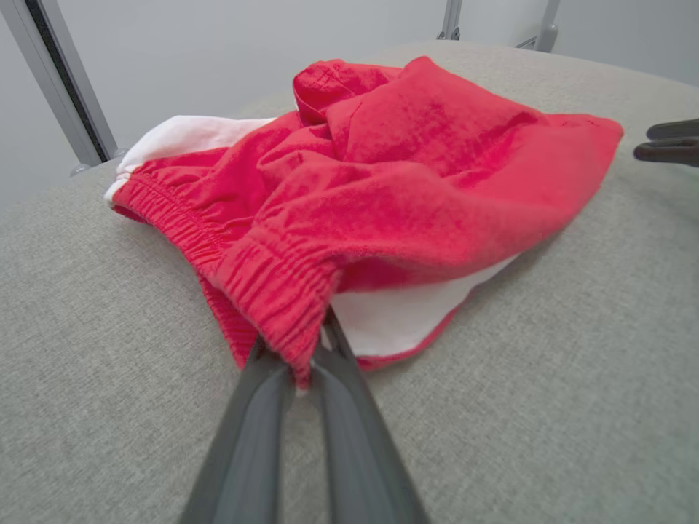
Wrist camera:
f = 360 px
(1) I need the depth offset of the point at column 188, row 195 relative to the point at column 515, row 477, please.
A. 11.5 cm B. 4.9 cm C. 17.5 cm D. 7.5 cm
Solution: B
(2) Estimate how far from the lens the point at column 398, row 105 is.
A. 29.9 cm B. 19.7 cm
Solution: B
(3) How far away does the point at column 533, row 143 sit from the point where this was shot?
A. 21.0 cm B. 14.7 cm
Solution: A
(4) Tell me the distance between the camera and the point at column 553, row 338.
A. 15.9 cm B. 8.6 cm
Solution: A
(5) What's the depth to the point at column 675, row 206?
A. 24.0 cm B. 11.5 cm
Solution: A
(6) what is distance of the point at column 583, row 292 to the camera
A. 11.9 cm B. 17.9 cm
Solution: B
